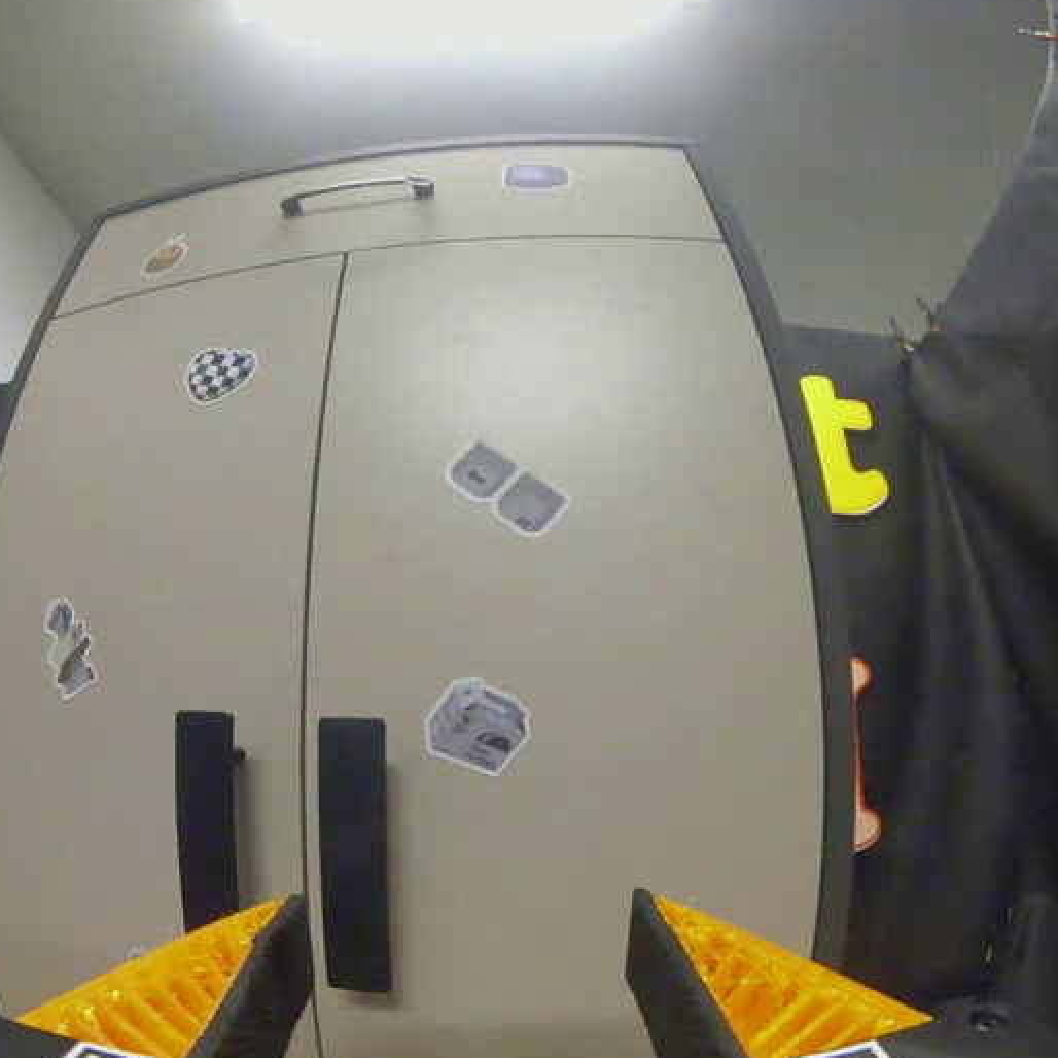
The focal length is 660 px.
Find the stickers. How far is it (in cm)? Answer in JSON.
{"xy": [474, 723], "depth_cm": 29.7}
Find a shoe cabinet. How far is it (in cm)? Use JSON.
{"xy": [385, 692], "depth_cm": 30.6}
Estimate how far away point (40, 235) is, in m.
1.434
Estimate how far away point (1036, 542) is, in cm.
58.6
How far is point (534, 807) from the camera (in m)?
0.286
